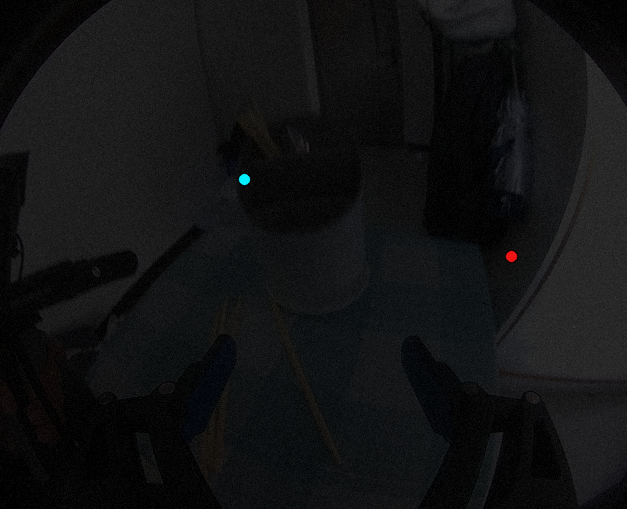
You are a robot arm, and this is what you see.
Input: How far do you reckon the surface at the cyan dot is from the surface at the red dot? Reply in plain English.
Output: The 3D distance between the surface at the cyan dot and the surface at the red dot comes to 43.4 cm.
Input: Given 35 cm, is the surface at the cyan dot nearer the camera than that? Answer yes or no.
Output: Yes
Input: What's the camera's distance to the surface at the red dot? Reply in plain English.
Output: From the viewpoint of this photo, the surface at the red dot is 33.3 cm away.
